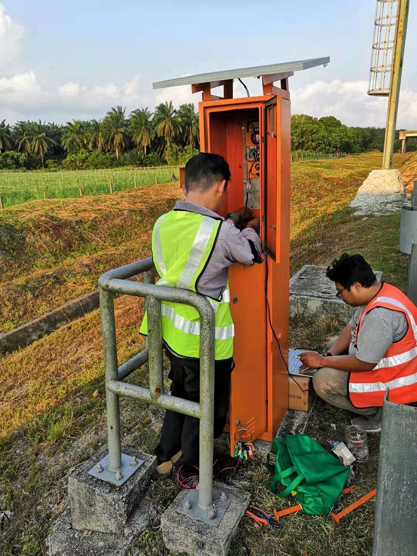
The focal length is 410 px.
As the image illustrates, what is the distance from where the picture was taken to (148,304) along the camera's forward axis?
2.11 meters

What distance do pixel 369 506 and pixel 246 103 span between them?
8.70 ft

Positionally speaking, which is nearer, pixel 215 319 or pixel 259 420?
pixel 215 319

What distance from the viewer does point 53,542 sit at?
7.98 ft

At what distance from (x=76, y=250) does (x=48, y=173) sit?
837 inches

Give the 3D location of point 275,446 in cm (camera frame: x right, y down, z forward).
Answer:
(47, 118, 287)

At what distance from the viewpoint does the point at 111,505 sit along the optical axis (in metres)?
2.30

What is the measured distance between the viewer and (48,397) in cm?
441

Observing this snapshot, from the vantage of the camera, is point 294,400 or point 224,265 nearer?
point 224,265

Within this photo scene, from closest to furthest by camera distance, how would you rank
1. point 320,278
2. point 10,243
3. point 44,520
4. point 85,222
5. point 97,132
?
point 44,520 < point 320,278 < point 10,243 < point 85,222 < point 97,132

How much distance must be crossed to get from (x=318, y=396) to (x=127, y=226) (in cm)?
1066

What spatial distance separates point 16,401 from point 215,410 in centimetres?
295

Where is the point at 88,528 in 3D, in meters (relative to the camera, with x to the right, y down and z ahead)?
(-0.72, 1.50, 2.45)

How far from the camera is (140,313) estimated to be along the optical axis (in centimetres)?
695

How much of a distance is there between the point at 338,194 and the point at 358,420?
63.4 ft

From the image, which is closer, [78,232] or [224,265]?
[224,265]

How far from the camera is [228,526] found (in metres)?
2.13

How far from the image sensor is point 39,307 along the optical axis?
7805 mm

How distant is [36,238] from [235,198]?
28.4 ft

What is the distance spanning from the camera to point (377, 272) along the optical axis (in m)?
5.96

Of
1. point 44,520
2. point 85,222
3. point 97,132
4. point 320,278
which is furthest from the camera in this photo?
point 97,132

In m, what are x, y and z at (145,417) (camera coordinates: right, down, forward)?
(-0.56, 1.24, 3.63)

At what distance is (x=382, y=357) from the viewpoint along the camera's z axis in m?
2.88
